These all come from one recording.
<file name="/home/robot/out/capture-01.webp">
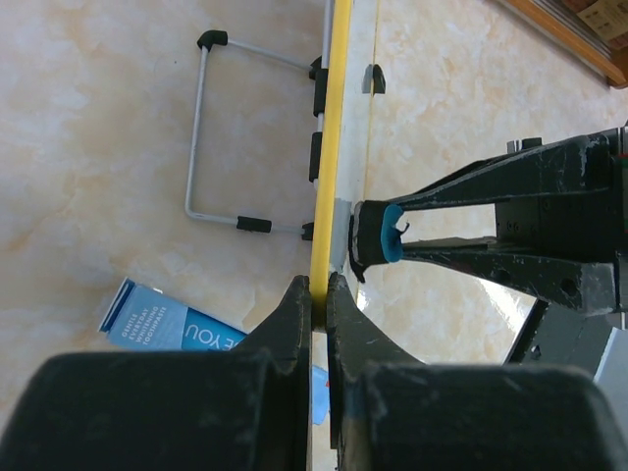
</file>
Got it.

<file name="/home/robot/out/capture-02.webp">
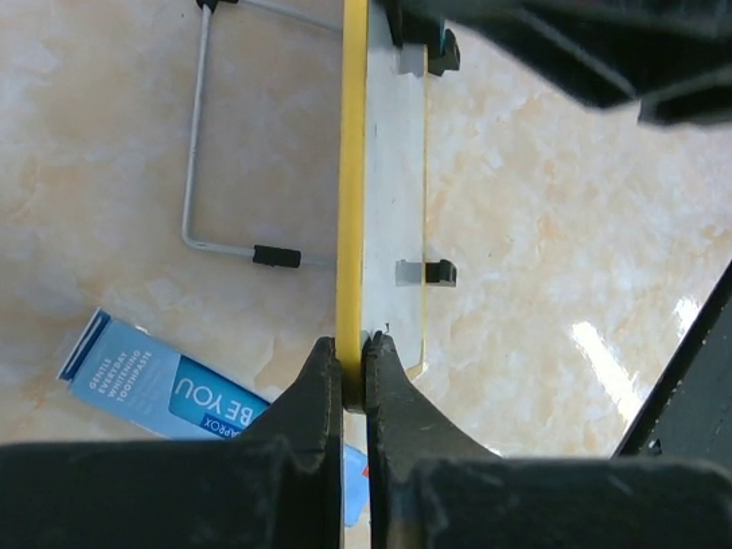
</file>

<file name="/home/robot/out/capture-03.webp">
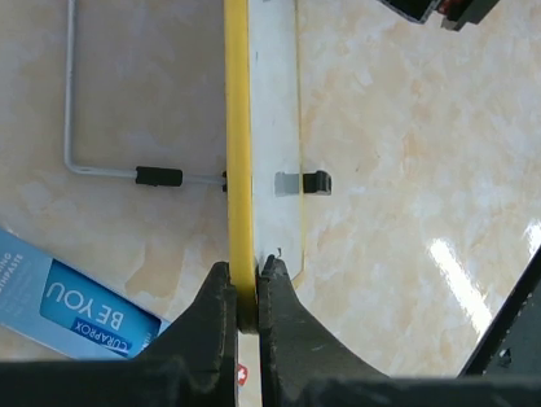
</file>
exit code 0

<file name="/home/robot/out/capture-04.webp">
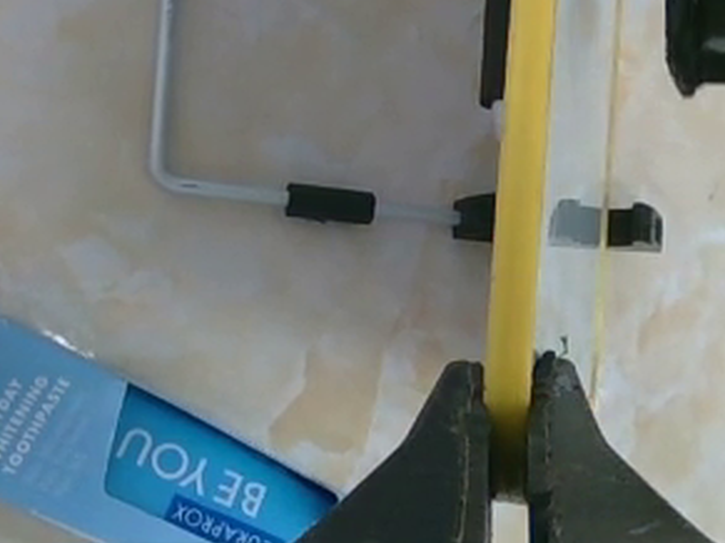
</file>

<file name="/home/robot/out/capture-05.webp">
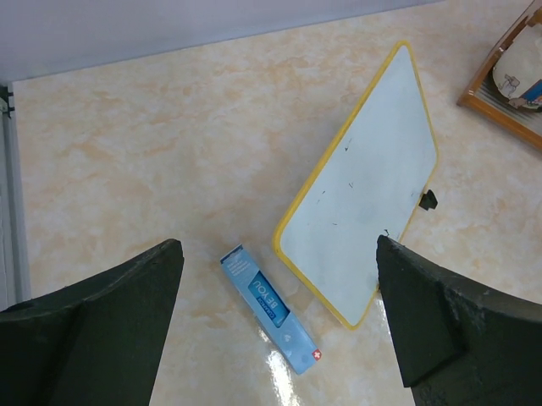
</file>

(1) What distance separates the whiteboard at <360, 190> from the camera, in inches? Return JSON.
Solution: {"estimate_in": 14.3}
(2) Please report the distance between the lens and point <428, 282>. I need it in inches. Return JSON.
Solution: {"estimate_in": 3.9}
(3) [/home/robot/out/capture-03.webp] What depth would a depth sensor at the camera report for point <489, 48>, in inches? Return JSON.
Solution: {"estimate_in": 18.8}
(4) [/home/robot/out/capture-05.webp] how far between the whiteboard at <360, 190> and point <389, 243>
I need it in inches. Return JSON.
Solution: {"estimate_in": 9.1}
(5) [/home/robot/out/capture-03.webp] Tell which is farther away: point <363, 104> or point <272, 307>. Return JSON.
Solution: {"estimate": "point <363, 104>"}
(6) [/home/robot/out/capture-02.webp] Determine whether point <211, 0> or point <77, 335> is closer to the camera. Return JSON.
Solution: {"estimate": "point <77, 335>"}
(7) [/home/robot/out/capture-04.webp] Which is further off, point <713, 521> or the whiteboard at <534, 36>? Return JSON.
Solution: {"estimate": "point <713, 521>"}
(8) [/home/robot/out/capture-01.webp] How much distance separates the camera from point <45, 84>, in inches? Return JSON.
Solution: {"estimate_in": 9.9}
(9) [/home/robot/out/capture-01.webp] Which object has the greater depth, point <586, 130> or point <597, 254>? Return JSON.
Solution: {"estimate": "point <586, 130>"}
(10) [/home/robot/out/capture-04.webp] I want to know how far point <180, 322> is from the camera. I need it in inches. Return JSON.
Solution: {"estimate_in": 11.3}
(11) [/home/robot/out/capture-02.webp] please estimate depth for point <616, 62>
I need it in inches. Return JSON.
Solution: {"estimate_in": 5.9}
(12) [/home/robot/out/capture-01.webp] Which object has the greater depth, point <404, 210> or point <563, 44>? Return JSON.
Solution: {"estimate": "point <563, 44>"}
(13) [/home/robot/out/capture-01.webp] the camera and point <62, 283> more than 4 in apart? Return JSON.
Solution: {"estimate": true}
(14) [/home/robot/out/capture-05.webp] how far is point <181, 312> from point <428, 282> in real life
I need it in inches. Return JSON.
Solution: {"estimate_in": 15.0}
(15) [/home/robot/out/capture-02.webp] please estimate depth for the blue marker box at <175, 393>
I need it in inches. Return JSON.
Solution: {"estimate_in": 9.7}
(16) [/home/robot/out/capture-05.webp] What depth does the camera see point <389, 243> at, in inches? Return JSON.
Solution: {"estimate_in": 5.5}
